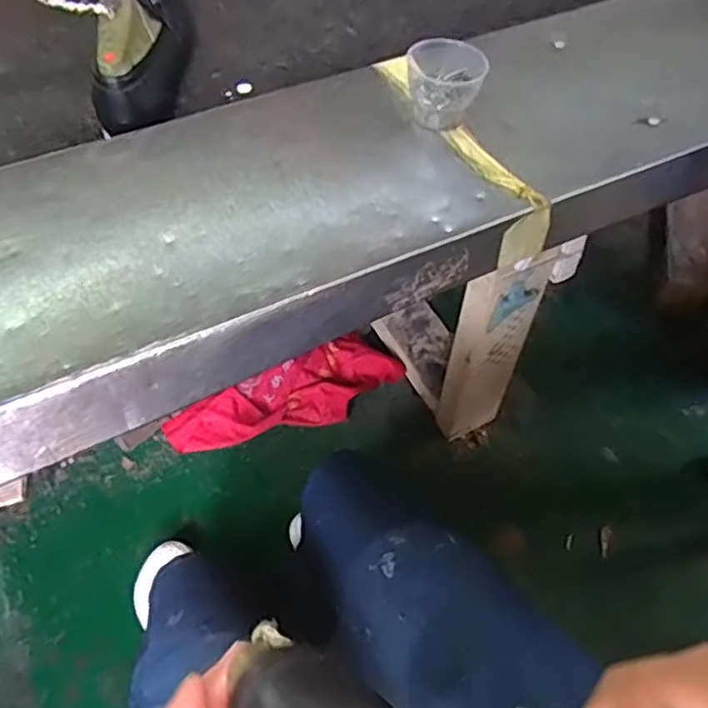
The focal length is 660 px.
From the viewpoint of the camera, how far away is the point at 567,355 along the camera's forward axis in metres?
1.225

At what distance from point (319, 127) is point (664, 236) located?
1.085m

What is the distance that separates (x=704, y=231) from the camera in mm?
1368

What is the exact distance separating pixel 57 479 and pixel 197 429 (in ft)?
0.801

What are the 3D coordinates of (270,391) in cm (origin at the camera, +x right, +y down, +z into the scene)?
(-15.0, 6.8, 118.0)

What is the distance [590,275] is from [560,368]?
0.253 m

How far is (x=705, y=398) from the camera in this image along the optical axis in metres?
1.179

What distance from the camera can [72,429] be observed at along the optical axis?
0.409 meters

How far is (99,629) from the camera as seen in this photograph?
0.962 metres

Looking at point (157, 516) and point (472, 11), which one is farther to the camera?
point (157, 516)

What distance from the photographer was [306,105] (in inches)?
22.04

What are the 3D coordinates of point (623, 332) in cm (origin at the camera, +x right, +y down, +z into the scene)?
(54.7, -4.3, 134.0)

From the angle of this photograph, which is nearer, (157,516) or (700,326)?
(157,516)

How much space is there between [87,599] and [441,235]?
0.831m

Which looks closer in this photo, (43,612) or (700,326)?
(43,612)

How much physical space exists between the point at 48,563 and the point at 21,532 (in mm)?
75

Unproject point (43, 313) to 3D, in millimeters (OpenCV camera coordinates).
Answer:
(-205, -27, 436)

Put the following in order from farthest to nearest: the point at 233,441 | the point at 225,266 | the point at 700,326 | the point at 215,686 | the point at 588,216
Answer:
the point at 700,326
the point at 233,441
the point at 588,216
the point at 225,266
the point at 215,686

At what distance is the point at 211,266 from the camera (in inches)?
18.27

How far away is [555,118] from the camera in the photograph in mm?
590

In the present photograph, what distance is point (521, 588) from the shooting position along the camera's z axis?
0.989 meters

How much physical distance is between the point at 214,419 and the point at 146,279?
2.401 feet

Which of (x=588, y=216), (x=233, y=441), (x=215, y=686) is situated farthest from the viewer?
(x=233, y=441)
